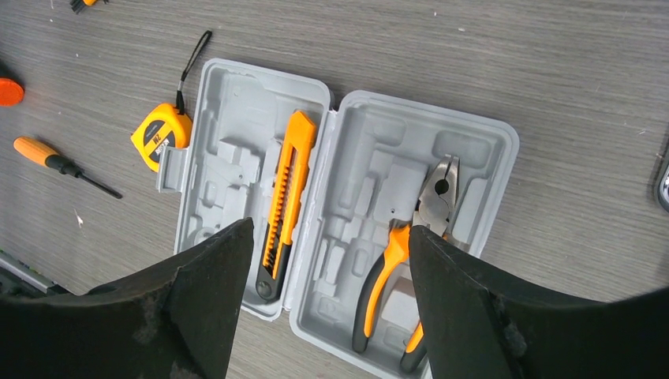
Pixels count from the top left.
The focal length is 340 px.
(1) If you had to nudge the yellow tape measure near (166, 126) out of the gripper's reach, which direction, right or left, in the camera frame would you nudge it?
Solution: left
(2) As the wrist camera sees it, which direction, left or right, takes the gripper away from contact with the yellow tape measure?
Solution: right
